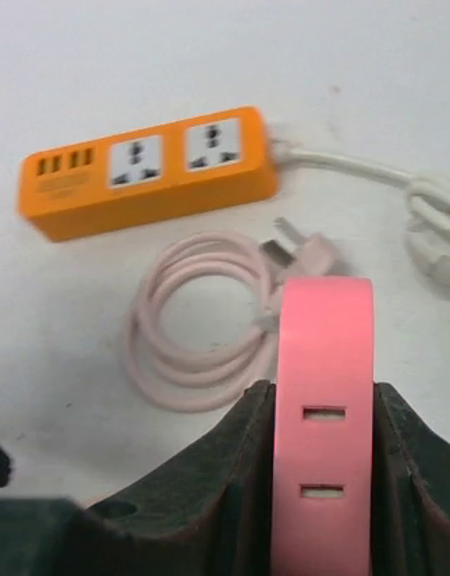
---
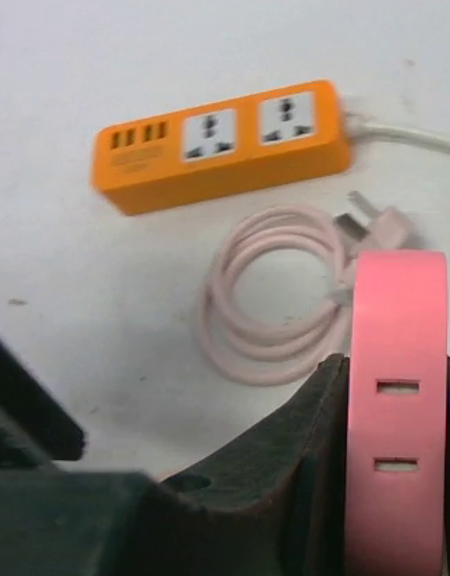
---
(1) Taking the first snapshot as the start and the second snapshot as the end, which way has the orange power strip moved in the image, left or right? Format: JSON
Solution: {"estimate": "right"}
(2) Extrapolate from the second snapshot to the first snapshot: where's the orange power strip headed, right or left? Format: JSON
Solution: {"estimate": "left"}
